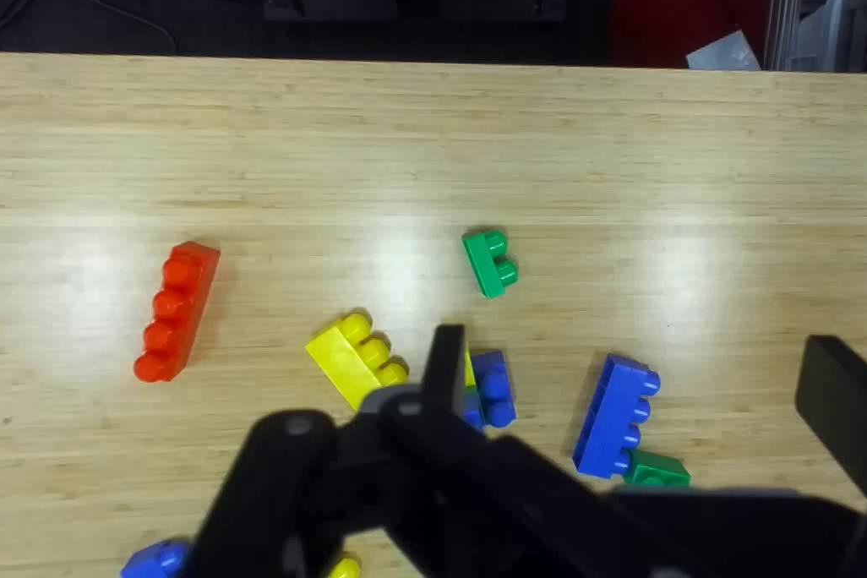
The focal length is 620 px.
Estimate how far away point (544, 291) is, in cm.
64.5
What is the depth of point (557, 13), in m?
1.72
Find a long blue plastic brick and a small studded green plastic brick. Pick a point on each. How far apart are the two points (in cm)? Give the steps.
Long blue plastic brick: at (610, 435), depth ≈ 65.5 cm
Small studded green plastic brick: at (655, 469), depth ≈ 65.7 cm
Gap across the image ≈ 6.0 cm
Depth gap = 65.7 - 65.5 = 0.2 cm
Straight-line distance = sqrt(gap across the image^2 + depth gap^2) = sqrt(6.0^2 + 0.2^2) = 6.0 cm
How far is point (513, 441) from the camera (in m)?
0.10
